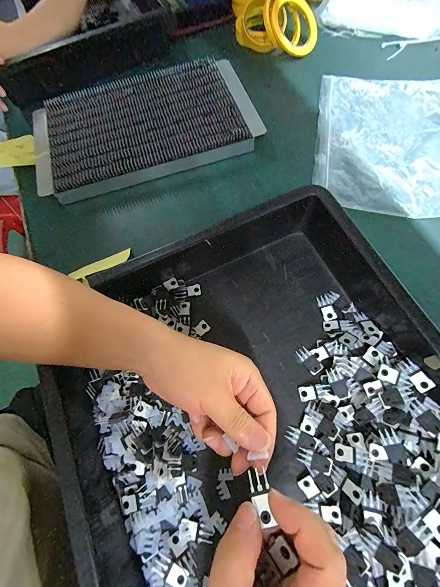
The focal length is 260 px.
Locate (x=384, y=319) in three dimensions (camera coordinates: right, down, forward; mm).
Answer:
(196, 31, 315)

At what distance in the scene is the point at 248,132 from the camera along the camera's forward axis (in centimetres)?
43.5

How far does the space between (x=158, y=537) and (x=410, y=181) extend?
1.870 ft

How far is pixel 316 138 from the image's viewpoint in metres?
0.450

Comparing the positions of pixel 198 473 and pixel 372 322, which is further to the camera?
pixel 372 322

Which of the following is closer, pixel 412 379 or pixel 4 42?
pixel 412 379

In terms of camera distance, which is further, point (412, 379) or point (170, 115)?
point (170, 115)

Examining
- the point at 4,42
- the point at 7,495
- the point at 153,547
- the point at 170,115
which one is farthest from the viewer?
the point at 4,42

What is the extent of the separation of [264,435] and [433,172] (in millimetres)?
469

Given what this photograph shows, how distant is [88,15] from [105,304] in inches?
30.64

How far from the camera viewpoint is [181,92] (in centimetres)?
48.7

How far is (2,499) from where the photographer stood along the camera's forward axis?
0.289 meters

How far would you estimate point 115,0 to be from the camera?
2.084 ft

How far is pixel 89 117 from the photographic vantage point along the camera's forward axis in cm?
46.7

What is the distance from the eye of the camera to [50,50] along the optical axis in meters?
0.496

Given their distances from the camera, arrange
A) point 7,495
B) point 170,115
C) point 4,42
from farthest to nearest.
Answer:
point 4,42, point 170,115, point 7,495

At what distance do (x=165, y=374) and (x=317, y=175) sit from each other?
0.369 meters

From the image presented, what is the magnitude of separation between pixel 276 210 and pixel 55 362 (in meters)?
0.287

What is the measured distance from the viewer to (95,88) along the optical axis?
0.487 m

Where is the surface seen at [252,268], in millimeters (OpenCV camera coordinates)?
(45, -34, 365)

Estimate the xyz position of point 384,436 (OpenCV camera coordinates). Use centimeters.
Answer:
(15.9, 13.9, 25.6)

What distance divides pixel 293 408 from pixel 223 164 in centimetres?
38.8

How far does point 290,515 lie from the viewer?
0.159m
